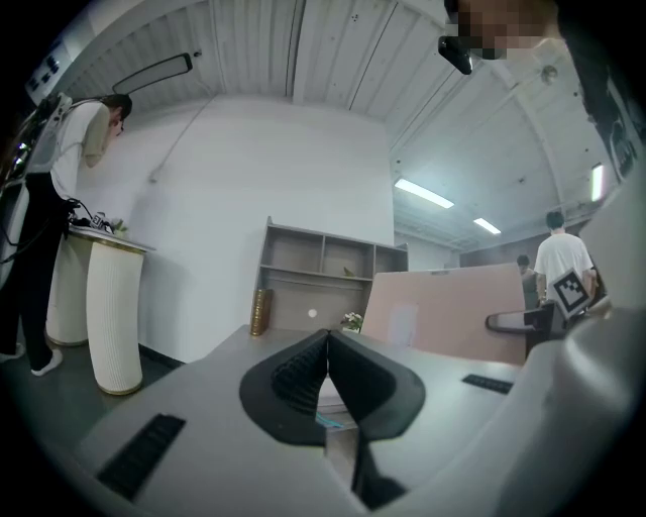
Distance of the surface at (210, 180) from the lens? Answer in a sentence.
I'd estimate 33.4 inches.
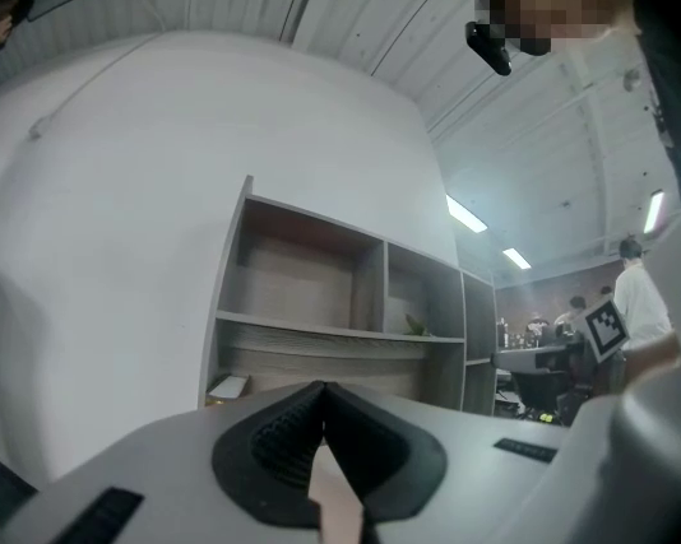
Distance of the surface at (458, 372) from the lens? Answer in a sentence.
I'd estimate 18.4 inches.
